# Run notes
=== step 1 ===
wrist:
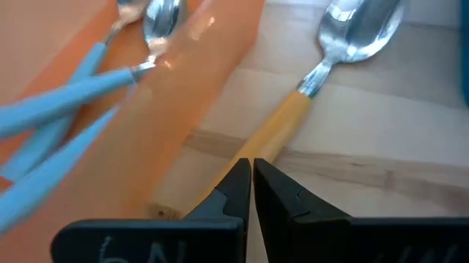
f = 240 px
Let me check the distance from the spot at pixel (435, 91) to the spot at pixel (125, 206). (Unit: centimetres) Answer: Approximately 18.3 cm.
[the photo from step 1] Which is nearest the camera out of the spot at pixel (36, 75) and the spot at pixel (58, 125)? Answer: The spot at pixel (58, 125) is closest.
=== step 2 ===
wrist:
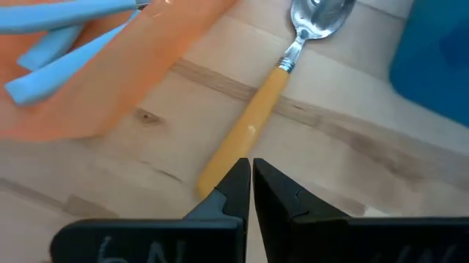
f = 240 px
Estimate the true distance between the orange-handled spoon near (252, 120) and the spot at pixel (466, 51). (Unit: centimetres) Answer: I get 11.3 cm.
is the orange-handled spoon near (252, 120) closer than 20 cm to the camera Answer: Yes
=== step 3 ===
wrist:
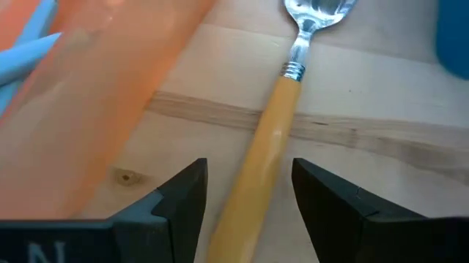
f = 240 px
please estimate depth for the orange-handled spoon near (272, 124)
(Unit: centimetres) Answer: I'd estimate 11.8 cm.
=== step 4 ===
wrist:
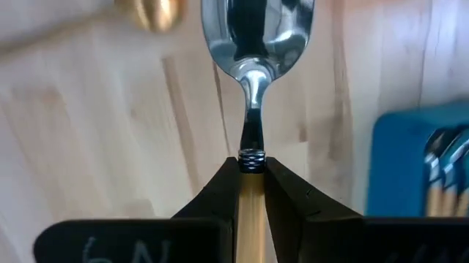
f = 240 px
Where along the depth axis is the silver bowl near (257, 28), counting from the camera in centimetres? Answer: Estimated at 10.6 cm.
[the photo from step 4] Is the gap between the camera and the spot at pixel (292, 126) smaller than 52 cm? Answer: Yes
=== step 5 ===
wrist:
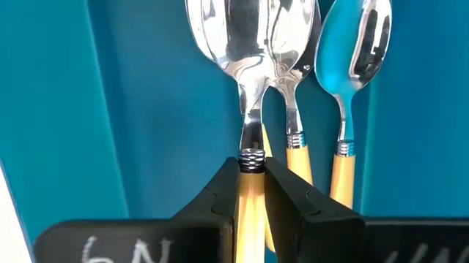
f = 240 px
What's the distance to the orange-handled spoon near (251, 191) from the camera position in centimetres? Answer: Depth: 9.8 cm.
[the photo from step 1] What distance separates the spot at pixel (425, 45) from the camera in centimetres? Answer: 14.8 cm.
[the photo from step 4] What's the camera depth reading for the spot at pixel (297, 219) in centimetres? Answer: Roughly 6.4 cm from the viewpoint.
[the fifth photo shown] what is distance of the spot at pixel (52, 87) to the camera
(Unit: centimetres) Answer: 11.8 cm from the camera.
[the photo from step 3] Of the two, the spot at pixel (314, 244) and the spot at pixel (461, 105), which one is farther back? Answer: Farther: the spot at pixel (461, 105)
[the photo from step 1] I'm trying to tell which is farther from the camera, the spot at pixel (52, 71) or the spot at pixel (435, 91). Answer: The spot at pixel (52, 71), it's more distant.
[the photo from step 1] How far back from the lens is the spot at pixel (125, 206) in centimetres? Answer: Around 11.8 cm.
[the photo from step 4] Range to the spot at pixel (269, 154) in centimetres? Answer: I'd say 25.8 cm.
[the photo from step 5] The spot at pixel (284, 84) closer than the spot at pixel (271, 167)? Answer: No
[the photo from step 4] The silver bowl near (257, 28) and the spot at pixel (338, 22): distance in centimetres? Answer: Looks like 16.6 cm.
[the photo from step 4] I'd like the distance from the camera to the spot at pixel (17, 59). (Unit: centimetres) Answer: It's about 18.8 cm away.
